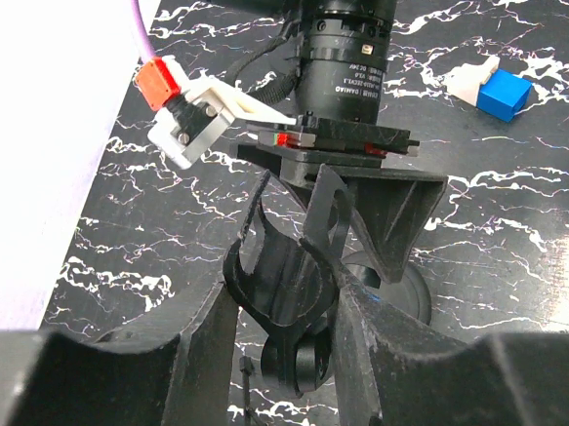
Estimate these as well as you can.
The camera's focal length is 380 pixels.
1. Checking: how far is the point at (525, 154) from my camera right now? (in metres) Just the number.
0.40
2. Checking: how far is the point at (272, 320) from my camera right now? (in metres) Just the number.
0.13
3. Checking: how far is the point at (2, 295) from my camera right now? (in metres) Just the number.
0.53
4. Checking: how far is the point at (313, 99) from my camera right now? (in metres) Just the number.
0.22
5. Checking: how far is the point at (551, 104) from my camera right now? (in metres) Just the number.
0.40
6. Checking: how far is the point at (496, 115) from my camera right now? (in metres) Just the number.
0.42
